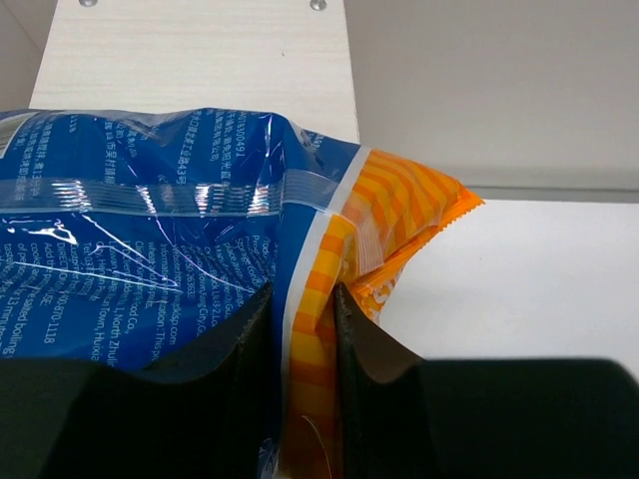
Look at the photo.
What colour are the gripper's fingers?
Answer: The gripper's fingers are black.
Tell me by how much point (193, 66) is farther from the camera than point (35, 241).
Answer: ~8.1 cm
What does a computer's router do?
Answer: Forwards data between networks
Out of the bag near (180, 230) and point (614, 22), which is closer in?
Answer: The bag near (180, 230)
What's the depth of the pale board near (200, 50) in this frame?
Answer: ~25.7 cm
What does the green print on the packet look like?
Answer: The print on the packet isn't green; it's small white text.
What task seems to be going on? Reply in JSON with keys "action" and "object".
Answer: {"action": "gripping", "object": "plastic packet"}
